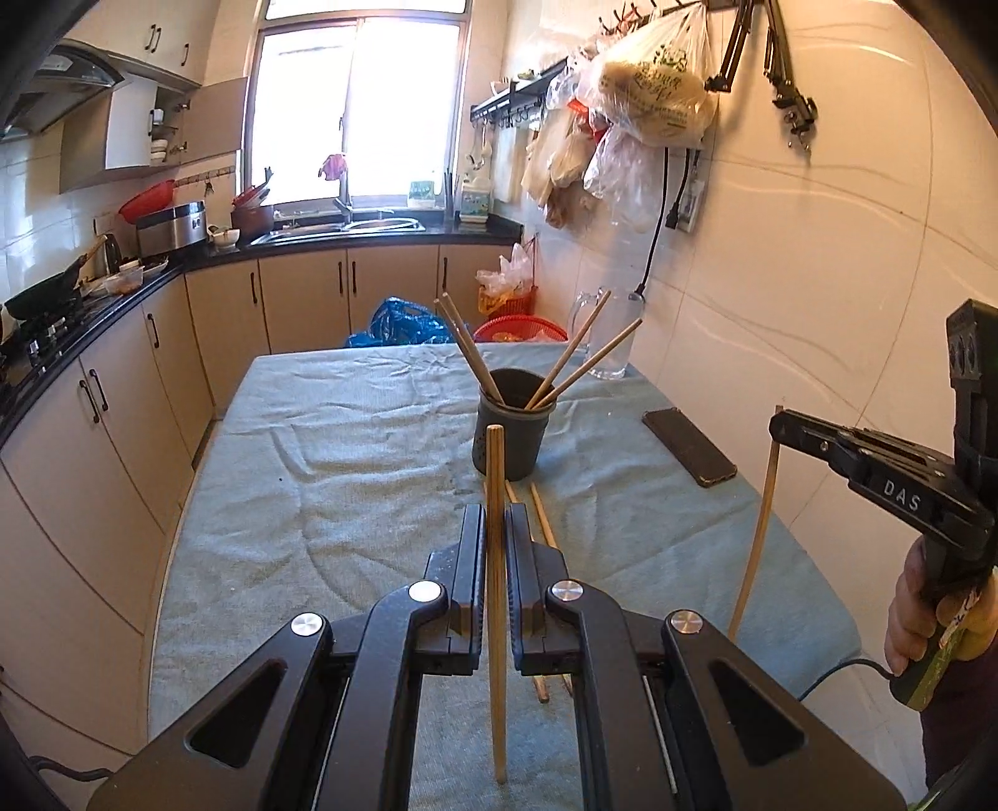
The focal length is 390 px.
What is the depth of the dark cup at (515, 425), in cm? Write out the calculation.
Physical size ≈ 7.2 cm
Edge pixels: (478, 413), (543, 435)
Size in pixels = sqrt((543 - 478)^2 + (435 - 413)^2) = 69 px
Distance from the camera = focal length * physical size / size in pixels = 390 * 7.2 / 69 = 40.7 cm
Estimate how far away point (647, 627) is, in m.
0.066
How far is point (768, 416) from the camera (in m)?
0.544
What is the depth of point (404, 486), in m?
0.397
